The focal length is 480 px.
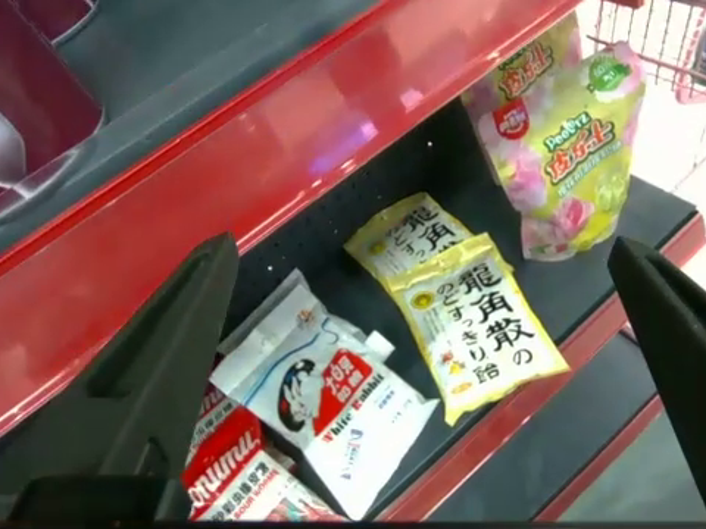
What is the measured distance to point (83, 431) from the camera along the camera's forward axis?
7.6 centimetres

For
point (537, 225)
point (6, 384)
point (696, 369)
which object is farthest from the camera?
point (537, 225)

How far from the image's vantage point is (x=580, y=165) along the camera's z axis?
1.574 feet

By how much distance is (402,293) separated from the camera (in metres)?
0.568

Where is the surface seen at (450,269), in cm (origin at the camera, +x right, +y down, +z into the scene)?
(11.5, 0.7, 56.4)

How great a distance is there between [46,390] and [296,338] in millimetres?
398

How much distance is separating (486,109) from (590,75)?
5.39 inches

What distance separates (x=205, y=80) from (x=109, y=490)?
0.117 m

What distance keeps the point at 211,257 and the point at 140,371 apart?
3.3cm

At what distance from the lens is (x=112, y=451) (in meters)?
0.073

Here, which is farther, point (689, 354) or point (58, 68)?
point (58, 68)

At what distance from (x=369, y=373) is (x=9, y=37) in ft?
1.378

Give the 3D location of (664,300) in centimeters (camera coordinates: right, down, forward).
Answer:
(6.6, 0.8, 9.9)

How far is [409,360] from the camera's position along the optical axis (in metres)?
0.529

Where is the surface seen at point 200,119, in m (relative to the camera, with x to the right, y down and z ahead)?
(-0.045, -0.043, 0.150)

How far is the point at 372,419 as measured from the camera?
19.02 inches

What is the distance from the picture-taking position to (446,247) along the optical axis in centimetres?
58.3

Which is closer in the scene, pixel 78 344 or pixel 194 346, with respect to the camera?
pixel 194 346

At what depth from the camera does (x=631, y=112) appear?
0.463 meters

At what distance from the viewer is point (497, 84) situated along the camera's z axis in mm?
552

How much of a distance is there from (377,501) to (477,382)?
150 millimetres

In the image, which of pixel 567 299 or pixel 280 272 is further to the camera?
pixel 280 272

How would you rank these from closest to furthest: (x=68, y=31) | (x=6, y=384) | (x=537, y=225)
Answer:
(x=6, y=384), (x=68, y=31), (x=537, y=225)
